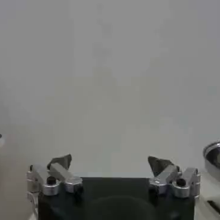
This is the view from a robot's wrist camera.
What distance is the point at <122, 148> from the camera at?
(A) 245 inches (B) 28 inches (C) 119 inches (D) 58 inches

(B)

the depth at the point at <170, 52>?
(A) 54 inches (B) 25 inches (C) 12 inches (D) 114 inches

(B)

How much is the distance from the point at <134, 128> to the point at <36, 9>?
(A) 21 inches (B) 33 inches

(A)

Depth to the point at <134, 128>, please.
(A) 7 inches (B) 27 inches (C) 56 inches (D) 13 inches

(B)

Work out how far the point at <36, 9> is from the camera's viewpoint.
(A) 6 inches (B) 27 inches (C) 57 inches (D) 12 inches

(B)

I want to know how far the point at <185, 107> is from the camera.
(A) 14 inches (B) 26 inches

(B)

How far is the point at <105, 113> from me, looking through this camera?
(A) 13 inches (B) 28 inches (C) 6 inches (D) 58 inches

(B)

